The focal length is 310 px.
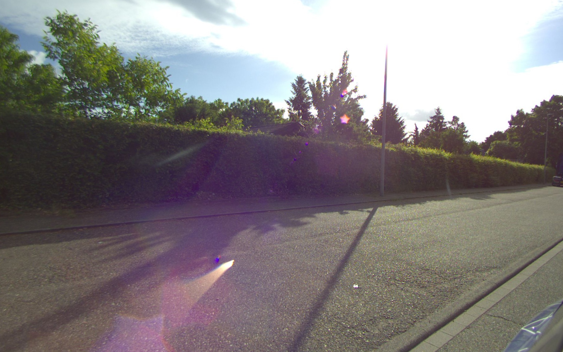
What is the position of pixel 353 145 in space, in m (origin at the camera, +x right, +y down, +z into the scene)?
(3.07, -1.26, 13.32)

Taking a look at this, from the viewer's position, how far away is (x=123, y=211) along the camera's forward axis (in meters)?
7.16

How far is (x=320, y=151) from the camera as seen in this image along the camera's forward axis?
12034 millimetres

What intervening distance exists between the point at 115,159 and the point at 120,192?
1.32 metres

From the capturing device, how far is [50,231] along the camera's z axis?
5473mm

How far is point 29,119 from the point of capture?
6507 mm

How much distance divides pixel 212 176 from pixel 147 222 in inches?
120

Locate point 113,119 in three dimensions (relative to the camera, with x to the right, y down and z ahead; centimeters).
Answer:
(-444, -143, 826)

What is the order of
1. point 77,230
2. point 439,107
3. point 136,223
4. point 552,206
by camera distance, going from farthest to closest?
point 439,107 > point 552,206 > point 136,223 > point 77,230

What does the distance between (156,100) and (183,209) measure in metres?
3.65

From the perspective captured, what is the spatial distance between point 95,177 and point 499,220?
10868mm

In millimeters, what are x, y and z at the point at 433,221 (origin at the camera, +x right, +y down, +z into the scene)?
(4026, 1154, 8306)

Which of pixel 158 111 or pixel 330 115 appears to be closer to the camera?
pixel 158 111

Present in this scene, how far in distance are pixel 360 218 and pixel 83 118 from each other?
728cm

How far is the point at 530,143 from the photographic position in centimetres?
5790

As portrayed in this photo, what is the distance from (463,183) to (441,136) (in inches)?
192

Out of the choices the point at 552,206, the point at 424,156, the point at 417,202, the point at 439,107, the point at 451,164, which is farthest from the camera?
the point at 439,107

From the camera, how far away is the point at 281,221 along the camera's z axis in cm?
733

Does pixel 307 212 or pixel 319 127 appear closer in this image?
pixel 307 212

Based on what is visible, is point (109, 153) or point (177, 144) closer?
point (109, 153)

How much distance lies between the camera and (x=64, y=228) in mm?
5611

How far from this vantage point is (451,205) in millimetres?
11769

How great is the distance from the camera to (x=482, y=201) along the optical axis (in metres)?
13.5
